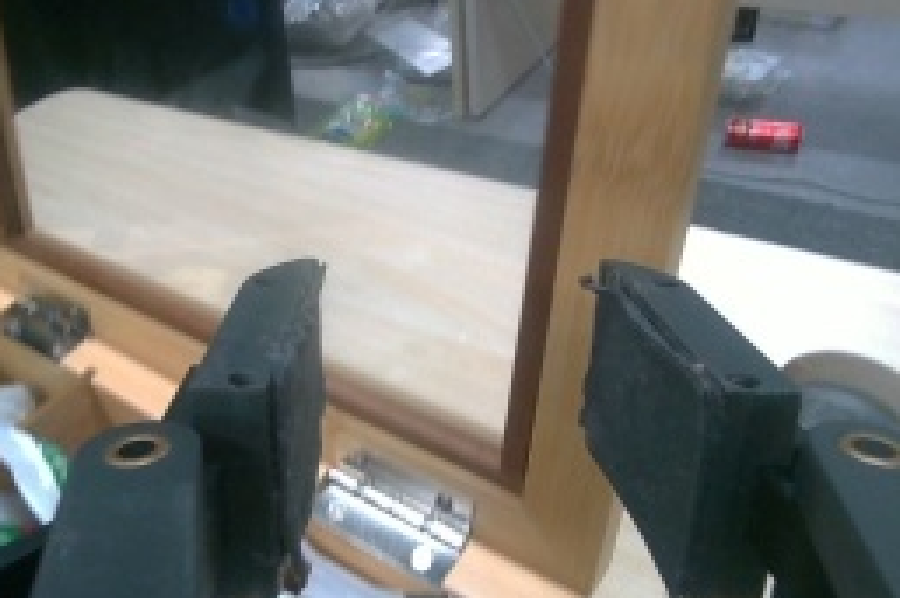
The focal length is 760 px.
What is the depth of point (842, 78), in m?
1.702
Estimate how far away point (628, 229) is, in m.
0.130
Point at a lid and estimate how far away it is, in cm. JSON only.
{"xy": [138, 201], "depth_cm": 22.4}
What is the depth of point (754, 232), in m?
1.319
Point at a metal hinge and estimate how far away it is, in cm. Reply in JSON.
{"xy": [400, 519], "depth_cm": 17.5}
